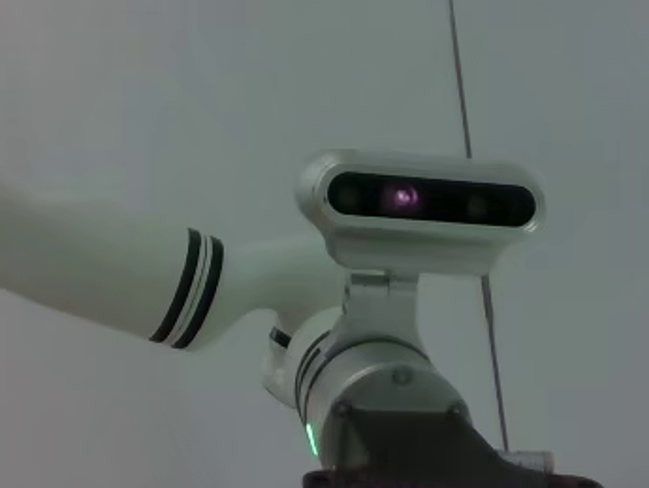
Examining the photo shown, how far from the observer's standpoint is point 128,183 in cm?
79.3

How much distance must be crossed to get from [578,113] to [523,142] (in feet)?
0.14

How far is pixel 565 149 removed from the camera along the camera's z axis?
0.80m

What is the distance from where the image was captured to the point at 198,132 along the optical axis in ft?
2.60

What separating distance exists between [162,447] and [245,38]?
0.953 feet

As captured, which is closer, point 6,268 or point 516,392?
point 6,268

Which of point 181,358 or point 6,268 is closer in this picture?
point 6,268

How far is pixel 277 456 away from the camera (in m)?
0.81

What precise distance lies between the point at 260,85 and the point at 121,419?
0.25m

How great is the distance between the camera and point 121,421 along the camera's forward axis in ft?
2.64

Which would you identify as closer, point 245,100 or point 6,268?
point 6,268

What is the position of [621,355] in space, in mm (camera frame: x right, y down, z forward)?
(215, 80, 815)

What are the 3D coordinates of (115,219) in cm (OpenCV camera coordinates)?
(-9.4, -1.1, 52.2)

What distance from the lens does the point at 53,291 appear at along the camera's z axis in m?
0.51

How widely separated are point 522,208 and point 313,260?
5.39 inches

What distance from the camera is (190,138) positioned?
79.2 cm

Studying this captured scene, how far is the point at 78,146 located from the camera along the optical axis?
790 millimetres

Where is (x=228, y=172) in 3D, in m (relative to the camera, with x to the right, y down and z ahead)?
(-0.067, -0.050, 0.795)

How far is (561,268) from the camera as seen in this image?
0.81m

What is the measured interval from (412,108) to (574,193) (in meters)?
0.13

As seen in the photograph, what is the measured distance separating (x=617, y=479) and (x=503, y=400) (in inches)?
4.09
